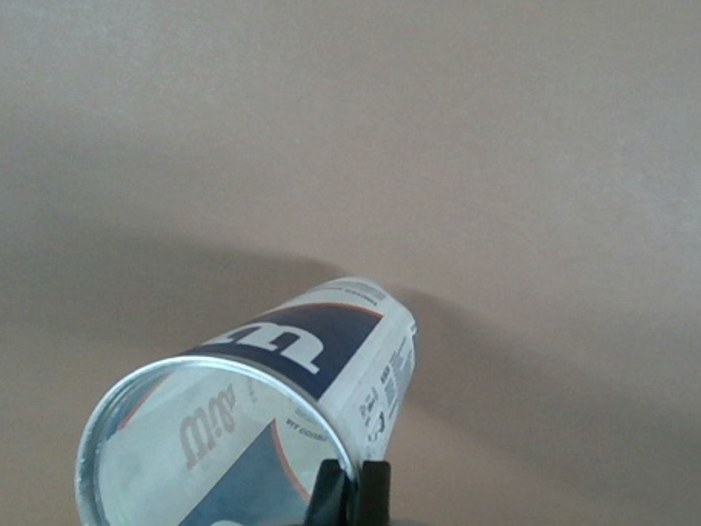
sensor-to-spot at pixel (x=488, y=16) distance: 362 millimeters.
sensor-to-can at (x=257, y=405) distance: 233 millimeters.
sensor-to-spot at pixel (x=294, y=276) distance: 397 millimeters.
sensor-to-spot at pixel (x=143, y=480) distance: 185 millimeters.
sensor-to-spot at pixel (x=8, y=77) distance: 398 millimeters.
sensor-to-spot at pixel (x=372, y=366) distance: 198 millimeters.
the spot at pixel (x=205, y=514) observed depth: 191 millimeters.
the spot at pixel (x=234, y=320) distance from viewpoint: 406 millimeters.
